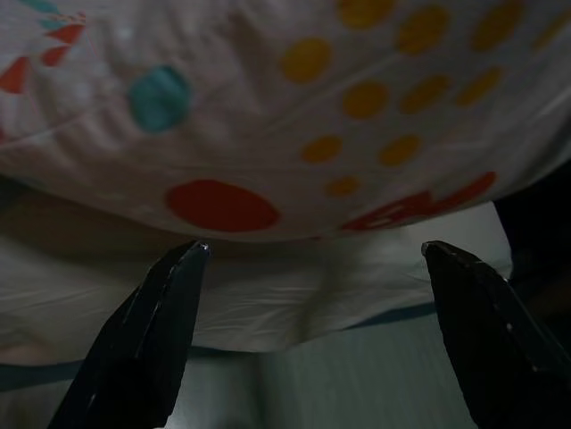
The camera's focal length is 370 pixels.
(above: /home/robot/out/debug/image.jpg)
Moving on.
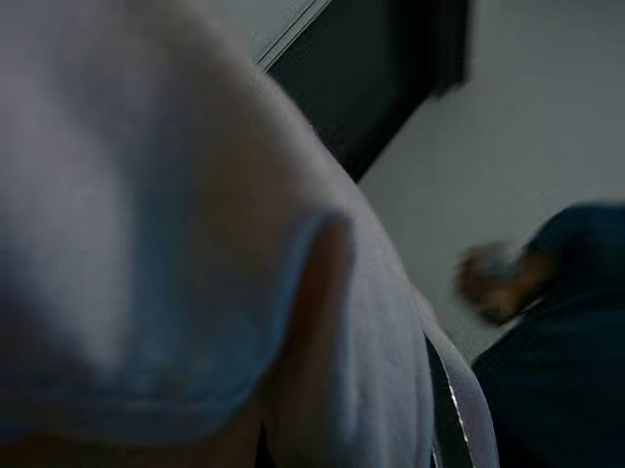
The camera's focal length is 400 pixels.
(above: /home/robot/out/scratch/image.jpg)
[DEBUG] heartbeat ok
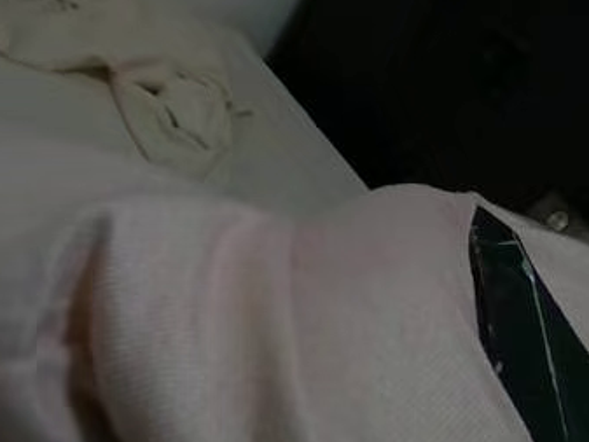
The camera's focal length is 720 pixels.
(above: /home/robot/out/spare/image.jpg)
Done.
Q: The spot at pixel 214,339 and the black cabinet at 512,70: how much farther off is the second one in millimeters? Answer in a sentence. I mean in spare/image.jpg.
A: The additional distance from the camera to the black cabinet at 512,70, beyond the spot at pixel 214,339, is 869 mm.
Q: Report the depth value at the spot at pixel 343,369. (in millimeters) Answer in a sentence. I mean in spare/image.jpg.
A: Looking through the camera, the spot at pixel 343,369 is about 68 mm away.
